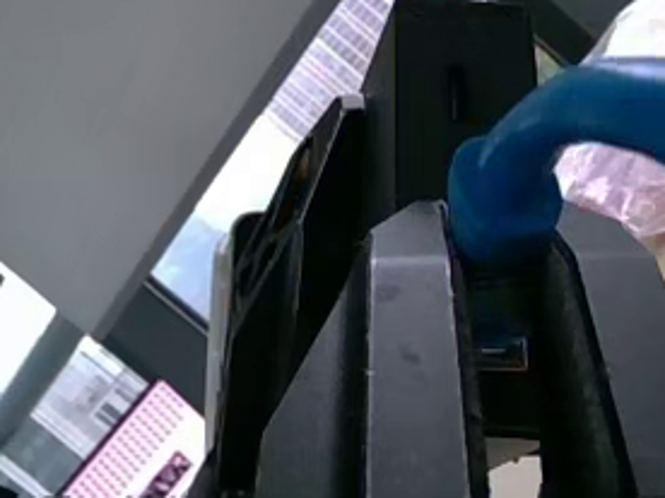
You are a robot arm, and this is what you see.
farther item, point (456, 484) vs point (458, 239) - point (458, 239)
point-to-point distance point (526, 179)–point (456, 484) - 28 millimeters
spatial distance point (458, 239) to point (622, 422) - 27 millimeters
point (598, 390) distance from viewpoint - 67 millimeters
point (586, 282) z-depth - 75 millimeters
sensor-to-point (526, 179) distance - 78 millimeters
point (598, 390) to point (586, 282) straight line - 11 millimeters
